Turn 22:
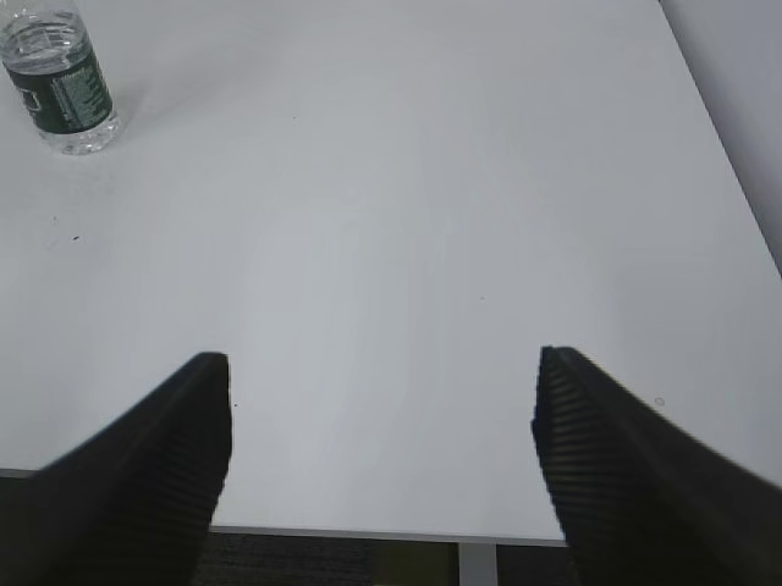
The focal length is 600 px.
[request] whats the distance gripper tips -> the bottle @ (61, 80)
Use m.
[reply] 0.404
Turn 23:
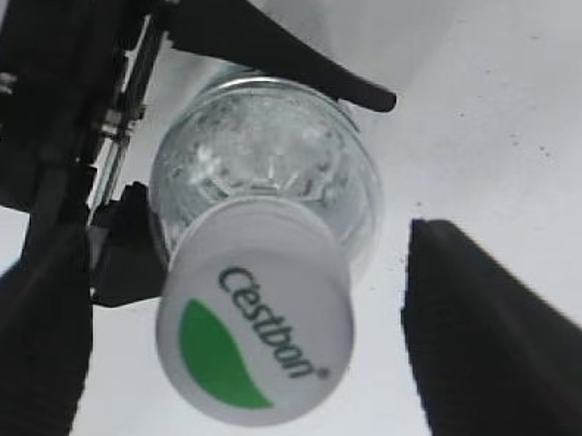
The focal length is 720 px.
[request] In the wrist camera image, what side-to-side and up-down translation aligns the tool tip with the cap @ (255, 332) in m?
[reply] right 0.001 and down 0.005
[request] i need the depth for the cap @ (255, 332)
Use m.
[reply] 0.117
